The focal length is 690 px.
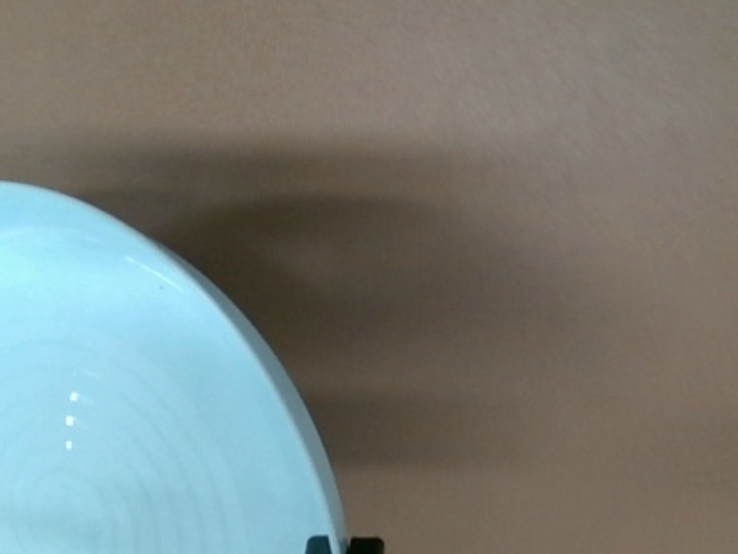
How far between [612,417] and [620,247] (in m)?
0.062

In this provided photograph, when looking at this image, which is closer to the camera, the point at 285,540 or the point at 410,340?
the point at 285,540

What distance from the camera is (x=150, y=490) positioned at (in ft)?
0.584

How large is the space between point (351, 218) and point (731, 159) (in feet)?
0.421

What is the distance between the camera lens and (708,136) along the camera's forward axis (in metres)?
0.226

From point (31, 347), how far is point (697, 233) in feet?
0.686

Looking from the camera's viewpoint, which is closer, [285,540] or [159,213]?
[285,540]

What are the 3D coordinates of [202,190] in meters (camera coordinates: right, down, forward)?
(-0.057, -0.029, 0.240)

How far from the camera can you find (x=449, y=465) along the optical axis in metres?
0.254

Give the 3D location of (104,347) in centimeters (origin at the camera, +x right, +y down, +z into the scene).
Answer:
(-6.6, 1.8, 17.4)

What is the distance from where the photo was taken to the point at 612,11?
8.71 inches

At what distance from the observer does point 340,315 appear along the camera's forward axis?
0.246 m

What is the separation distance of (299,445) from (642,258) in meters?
0.145

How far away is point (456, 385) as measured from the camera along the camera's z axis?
0.813 ft

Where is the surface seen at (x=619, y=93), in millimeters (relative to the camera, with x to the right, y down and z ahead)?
(81, -59, 226)

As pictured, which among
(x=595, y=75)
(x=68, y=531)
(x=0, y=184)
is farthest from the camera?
(x=595, y=75)

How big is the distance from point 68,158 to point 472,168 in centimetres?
13.7

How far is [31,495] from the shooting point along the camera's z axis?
0.193 m

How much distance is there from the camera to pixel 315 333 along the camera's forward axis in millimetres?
247

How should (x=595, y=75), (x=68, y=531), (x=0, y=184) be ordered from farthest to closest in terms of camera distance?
1. (x=595, y=75)
2. (x=68, y=531)
3. (x=0, y=184)

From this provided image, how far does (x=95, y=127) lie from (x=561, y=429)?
195mm

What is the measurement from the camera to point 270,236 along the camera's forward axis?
0.793 feet

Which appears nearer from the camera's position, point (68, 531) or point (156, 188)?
point (68, 531)
